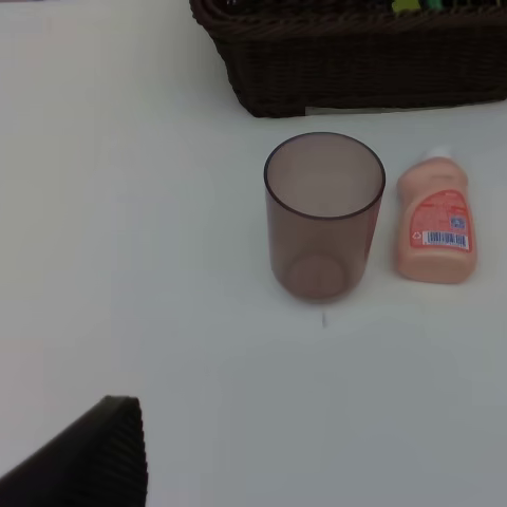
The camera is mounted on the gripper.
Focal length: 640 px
<question>To crop away whatever lies beyond the mauve cup, on the side opposite the pink bottle at pixel (436, 248), which edge of the image would you trim, left or right?</question>
<answer>left</answer>
<question>If the wrist rolled 180 degrees so the camera is upside down, would the pink bottle at pixel (436, 248) show up to the right or left of the mauve cup?</question>
<answer>left</answer>
